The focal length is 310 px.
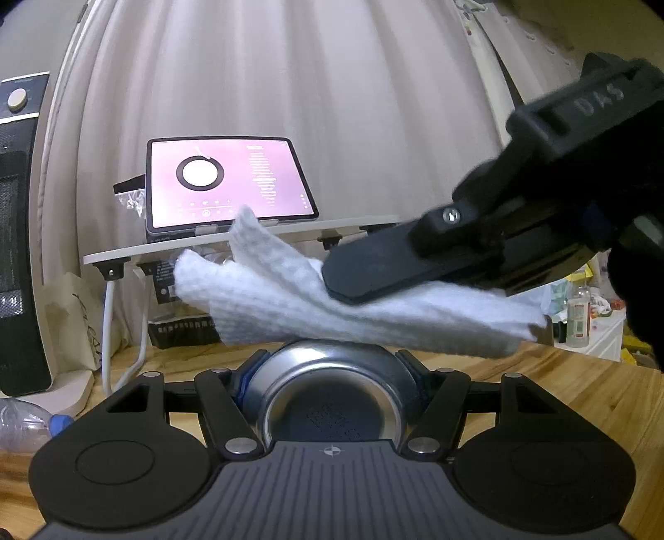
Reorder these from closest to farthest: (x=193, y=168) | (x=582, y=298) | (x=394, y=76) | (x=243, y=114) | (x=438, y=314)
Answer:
(x=438, y=314)
(x=193, y=168)
(x=582, y=298)
(x=243, y=114)
(x=394, y=76)

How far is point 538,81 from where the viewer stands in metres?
1.059

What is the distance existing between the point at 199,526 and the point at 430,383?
0.086 m

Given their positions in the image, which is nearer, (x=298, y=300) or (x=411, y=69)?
(x=298, y=300)

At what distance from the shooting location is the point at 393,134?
827 millimetres

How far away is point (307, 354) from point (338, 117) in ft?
2.730

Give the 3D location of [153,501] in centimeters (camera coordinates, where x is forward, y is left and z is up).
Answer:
(3.8, 3.2, -4.0)

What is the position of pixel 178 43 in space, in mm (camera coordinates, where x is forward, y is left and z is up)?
(628, 452, 697)

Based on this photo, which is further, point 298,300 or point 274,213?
point 274,213

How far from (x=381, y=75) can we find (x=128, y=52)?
793 mm

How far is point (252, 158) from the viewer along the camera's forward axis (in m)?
0.448

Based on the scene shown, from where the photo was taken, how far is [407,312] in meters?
0.092

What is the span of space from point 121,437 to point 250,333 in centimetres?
5.8

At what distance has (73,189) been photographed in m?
0.562

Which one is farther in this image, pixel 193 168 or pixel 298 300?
pixel 193 168

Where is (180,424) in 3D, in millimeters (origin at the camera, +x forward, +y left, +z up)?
(285, 166, -157)

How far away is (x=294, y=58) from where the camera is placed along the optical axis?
73.6 centimetres

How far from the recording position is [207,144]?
16.61 inches

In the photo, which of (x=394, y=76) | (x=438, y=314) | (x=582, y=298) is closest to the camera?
(x=438, y=314)

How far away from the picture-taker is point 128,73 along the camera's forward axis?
597 millimetres

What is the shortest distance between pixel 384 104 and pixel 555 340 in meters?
0.806

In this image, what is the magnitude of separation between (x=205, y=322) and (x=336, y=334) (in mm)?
635

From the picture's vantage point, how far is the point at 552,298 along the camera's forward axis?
0.680m
